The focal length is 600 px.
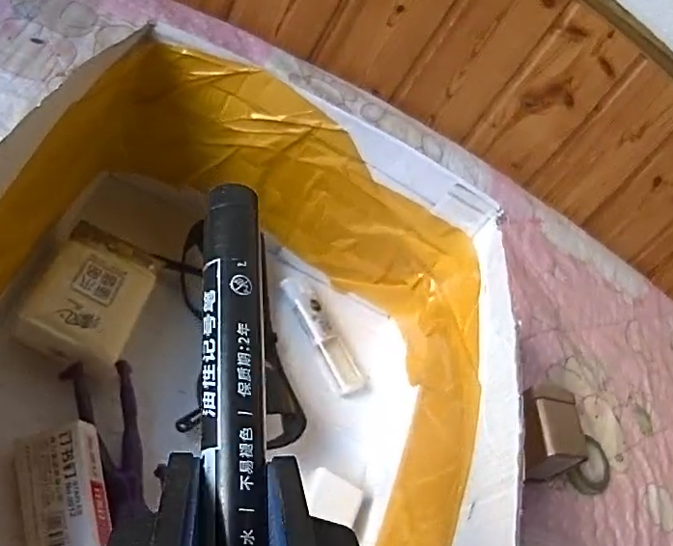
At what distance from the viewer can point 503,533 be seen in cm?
19.2

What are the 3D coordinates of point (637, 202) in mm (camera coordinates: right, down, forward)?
(357, -85, 619)

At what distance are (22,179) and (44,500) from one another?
5.38 inches

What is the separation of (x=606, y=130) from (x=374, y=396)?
1.357 feet

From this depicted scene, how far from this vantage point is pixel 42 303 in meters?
0.25

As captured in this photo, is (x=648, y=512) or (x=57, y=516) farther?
(x=648, y=512)

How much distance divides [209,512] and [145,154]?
0.27 meters

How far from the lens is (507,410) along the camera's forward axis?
0.23 m

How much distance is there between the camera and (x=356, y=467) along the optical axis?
31.3cm

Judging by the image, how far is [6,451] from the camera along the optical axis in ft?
0.73

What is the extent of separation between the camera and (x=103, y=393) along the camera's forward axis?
259mm

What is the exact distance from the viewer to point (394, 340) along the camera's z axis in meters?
0.37

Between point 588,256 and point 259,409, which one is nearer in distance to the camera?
point 259,409

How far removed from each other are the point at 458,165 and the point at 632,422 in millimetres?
300

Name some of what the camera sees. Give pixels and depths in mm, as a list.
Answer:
- yellowish pack [84,288]: 268 mm
- open white box [497,414]: 237 mm
- black marker pen [232,414]: 115 mm
- small white tube [323,337]: 348 mm

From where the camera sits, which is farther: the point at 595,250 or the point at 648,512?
the point at 595,250

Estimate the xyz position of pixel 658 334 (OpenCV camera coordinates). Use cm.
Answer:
(38.1, 6.4, 60.7)

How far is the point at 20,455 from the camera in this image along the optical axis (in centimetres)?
21.5
